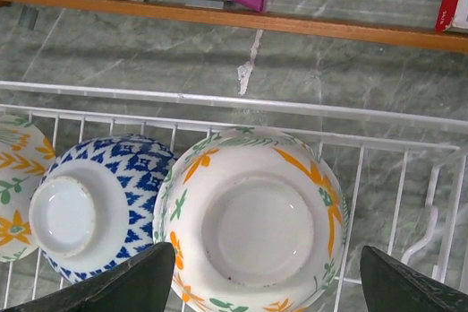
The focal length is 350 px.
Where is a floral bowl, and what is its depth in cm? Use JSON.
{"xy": [7, 198], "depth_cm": 24.3}
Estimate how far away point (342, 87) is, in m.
0.265
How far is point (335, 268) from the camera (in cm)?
19.1
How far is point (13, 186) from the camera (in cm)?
24.4
